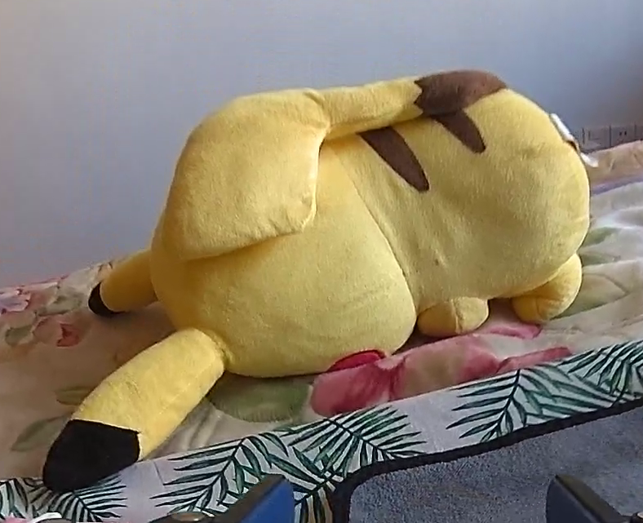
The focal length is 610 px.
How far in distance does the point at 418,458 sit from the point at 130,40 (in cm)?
128.8

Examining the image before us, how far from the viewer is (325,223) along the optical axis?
451 mm

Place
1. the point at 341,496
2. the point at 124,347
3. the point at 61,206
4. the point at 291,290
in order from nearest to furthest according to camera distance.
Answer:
the point at 341,496 < the point at 291,290 < the point at 124,347 < the point at 61,206

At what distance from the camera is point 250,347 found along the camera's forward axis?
447 mm

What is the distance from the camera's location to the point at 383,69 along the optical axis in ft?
4.60

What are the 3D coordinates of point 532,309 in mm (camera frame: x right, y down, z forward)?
(182, 40, 504)

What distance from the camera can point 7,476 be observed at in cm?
41.6

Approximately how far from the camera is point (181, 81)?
1.38m

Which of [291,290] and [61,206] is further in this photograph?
[61,206]

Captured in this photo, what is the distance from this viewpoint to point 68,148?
140.8cm

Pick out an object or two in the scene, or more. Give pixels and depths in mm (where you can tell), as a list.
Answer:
- plush toy [369,220]: 465 mm
- patterned cloth [502,394]: 381 mm
- towel [624,499]

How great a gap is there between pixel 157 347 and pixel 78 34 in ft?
3.81

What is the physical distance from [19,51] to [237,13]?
1.780 feet

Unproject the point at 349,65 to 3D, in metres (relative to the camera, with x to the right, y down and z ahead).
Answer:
(0.054, -0.466, 1.395)

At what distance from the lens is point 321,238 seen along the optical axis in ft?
1.47

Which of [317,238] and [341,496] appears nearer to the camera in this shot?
[341,496]

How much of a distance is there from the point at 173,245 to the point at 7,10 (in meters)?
1.24

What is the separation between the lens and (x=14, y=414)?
0.49 metres
